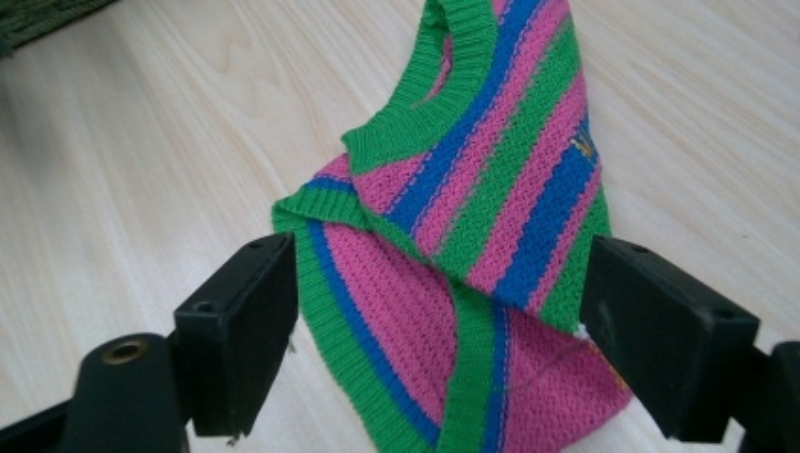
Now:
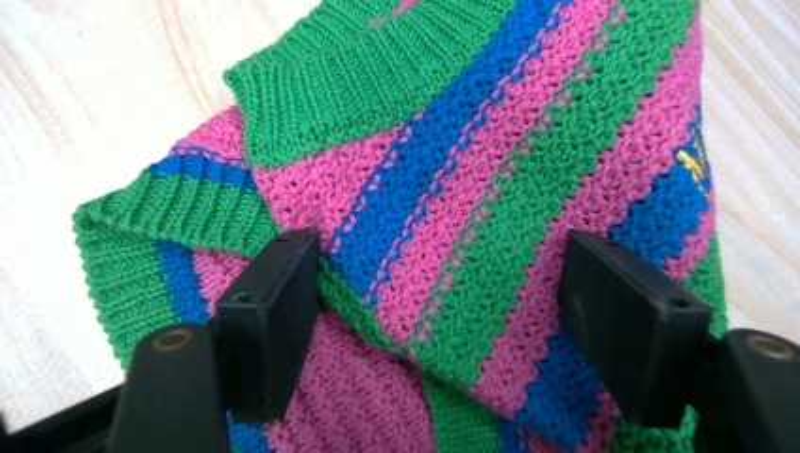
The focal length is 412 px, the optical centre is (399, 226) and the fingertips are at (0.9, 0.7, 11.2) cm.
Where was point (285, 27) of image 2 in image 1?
[369, 112]
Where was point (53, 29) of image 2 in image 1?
[256, 124]
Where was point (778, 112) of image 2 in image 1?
[640, 107]
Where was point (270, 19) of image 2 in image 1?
[361, 110]
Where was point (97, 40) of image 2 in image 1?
[276, 127]
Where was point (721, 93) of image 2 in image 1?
[602, 99]
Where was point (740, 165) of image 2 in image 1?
[613, 140]
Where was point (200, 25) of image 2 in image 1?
[325, 115]
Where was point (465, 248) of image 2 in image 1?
[461, 210]
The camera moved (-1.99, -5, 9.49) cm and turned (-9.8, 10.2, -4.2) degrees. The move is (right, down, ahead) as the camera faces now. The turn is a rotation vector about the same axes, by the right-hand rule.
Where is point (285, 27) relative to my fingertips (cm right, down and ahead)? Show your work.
Same point in image 1: (369, 112)
Lens distortion: small, but the point shifts too little to triangulate reliably
Depth: about 12.3 cm
Right of the camera = (x - centre x) * depth / focal length = (285 - 399) * 12.3 / 412 = -3.4 cm
Down from the camera = (y - centre y) * depth / focal length = (27 - 226) * 12.3 / 412 = -5.9 cm
From the fingertips = (right, down, depth) - fingertips = (-3.4, -5.9, 12.3) - (0.9, 0.7, 11.2) = (-4.3, -6.6, 1.1) cm
Would closing now pinch that exact spot? no
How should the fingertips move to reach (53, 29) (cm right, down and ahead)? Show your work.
Same point in image 1: (256, 124)
Lens distortion: small
Corrected for the turn = (256, 124) rotated by (9.8, -10.2, 4.2) degrees = (166, 17)
Disparity in x = 166 - 53 = 113 px
Pixels from centre = 166 - 399 = -233 px
Depth = (focal length * move right - pixels from centre * move ahead) / disparity = (412 * (-1.99) - (-233) * 9.49) / 113 = (-819.88 - (-2211.17)) / 113 = 1391.29 / 113 = 12.3 cm
Right of the camera = (x - centre x) * depth / focal length = (53 - 399) * 12.3 / 412 = -10.3 cm
Down from the camera = (y - centre y) * depth / focal length = (29 - 226) * 12.3 / 412 = -5.9 cm
From the fingertips = (right, down, depth) - fingertips = (-10.3, -5.9, 12.3) - (0.9, 0.7, 11.2) = (-11.2, -6.6, 1.1) cm
Would closing now pinch that exact spot? no
